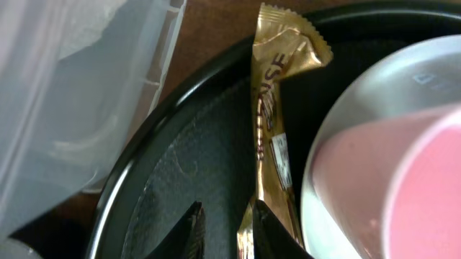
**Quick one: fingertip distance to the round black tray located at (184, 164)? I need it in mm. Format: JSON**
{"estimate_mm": 58}

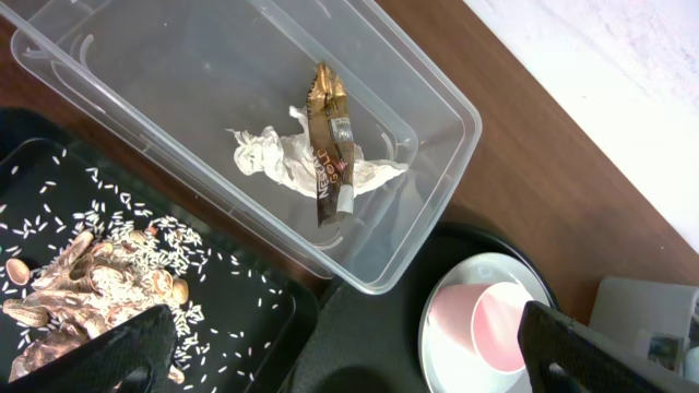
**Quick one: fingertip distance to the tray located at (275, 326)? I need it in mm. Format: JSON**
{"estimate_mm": 244}

